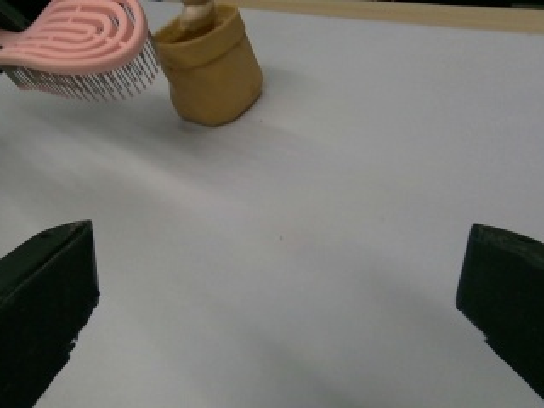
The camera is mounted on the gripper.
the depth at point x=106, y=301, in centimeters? 21.7 centimeters or so.
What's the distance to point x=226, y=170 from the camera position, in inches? 11.0 inches.
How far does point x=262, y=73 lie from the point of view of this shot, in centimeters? Looks like 37.1 centimeters.
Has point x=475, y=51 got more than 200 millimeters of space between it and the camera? Yes.
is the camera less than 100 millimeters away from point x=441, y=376 No.
